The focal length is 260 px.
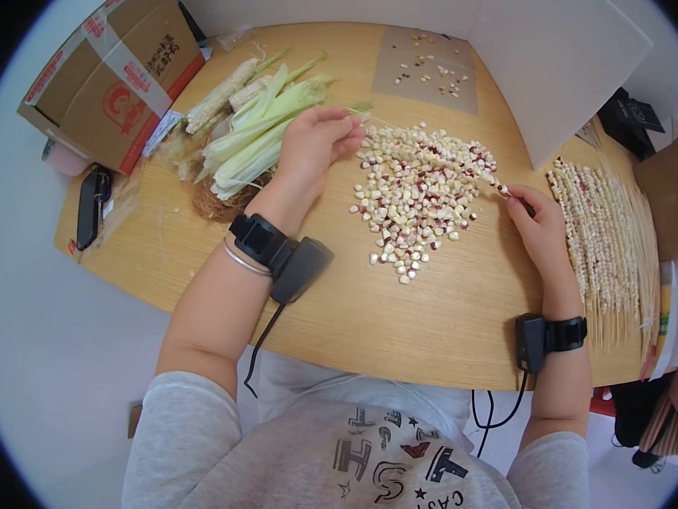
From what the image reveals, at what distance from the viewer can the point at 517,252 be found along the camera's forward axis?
0.900 feet

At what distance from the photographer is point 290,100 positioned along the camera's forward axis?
292mm

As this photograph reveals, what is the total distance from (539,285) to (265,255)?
33.1 centimetres

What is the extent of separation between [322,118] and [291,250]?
0.520 feet

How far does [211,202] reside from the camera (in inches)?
11.21

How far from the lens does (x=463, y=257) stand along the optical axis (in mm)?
278

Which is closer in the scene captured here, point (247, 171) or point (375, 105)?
point (247, 171)

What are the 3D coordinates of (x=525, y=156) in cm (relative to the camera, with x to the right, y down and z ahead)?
(28.0, -15.3, 30.3)

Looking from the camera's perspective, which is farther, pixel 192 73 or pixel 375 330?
pixel 192 73

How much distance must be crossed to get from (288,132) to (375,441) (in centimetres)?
32.6

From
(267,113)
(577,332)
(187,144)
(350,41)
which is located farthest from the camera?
(350,41)

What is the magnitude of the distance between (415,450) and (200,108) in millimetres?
540

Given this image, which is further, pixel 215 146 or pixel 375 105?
pixel 375 105

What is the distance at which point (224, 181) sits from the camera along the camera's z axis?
0.905ft

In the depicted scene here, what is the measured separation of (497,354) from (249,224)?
1.012 ft

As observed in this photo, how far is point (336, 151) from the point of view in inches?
11.47

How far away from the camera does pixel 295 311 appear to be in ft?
0.93

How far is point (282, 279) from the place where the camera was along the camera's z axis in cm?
25.1

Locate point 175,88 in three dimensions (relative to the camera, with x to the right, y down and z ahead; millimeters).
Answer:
(-312, -311, 344)

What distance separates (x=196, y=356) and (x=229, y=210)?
173mm

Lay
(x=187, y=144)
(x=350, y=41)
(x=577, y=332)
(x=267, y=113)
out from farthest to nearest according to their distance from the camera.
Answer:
1. (x=350, y=41)
2. (x=187, y=144)
3. (x=267, y=113)
4. (x=577, y=332)

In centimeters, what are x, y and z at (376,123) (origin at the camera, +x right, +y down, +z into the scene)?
(4.8, -17.5, 31.6)

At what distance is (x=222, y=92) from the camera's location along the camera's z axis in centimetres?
32.4
